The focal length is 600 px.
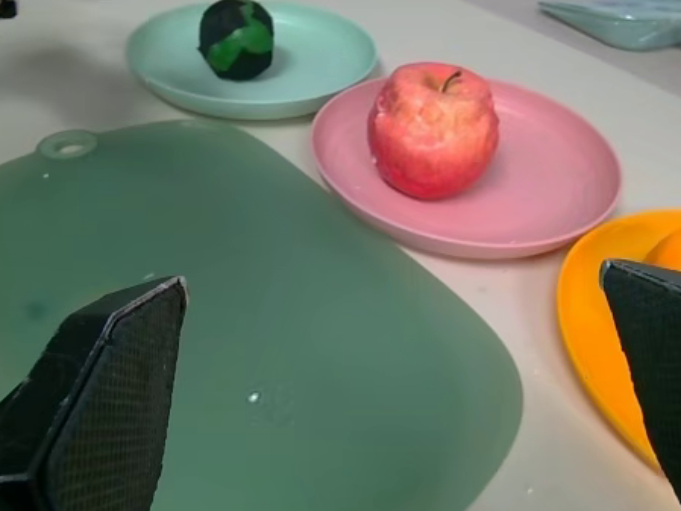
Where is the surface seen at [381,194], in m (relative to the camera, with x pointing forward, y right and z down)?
(0.364, 0.025, -0.037)

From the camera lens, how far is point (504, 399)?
265mm

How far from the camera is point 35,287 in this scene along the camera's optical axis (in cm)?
29.3

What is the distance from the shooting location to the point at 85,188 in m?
0.351

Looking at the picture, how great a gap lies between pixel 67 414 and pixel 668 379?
7.7 centimetres

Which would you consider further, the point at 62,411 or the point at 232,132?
the point at 232,132

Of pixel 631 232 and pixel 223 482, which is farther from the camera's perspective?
pixel 631 232

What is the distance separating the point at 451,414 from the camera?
257 mm

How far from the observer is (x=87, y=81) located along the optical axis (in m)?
0.451

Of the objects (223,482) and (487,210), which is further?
(487,210)

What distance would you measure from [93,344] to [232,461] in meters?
0.179

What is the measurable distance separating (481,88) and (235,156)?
15.8 centimetres

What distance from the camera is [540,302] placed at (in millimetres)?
310

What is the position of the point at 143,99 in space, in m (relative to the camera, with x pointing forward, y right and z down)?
(0.435, -0.144, -0.114)

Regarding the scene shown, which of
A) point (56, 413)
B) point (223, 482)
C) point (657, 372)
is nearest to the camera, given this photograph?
point (56, 413)

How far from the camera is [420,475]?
236 mm

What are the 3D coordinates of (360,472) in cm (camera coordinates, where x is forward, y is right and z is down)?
(23.5, 0.8, 8.5)

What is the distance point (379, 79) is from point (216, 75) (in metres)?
0.131

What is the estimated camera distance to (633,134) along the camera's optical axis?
1.475 feet

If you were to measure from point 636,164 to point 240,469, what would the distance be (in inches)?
13.31

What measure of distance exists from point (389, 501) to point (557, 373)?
0.104 m

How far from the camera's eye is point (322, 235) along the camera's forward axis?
0.335m

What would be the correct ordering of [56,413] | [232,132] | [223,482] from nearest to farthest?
[56,413]
[223,482]
[232,132]
